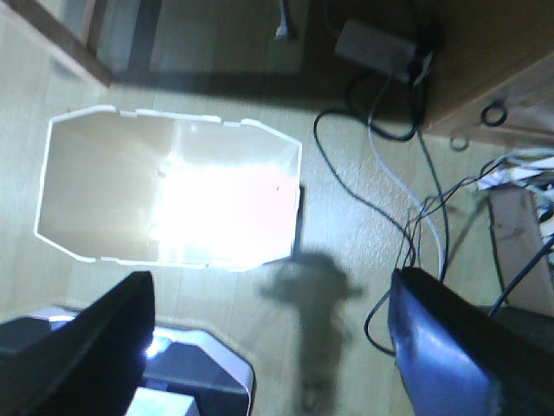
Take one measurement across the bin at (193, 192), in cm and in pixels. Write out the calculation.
Physical size ≈ 35.0 cm
Edges: (40, 178), (297, 203)
Size in the image = √((297 − 40)² + (203 − 178)²) = 258 px
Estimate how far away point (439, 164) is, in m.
0.997
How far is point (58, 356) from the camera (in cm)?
7.4
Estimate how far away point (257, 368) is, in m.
0.951
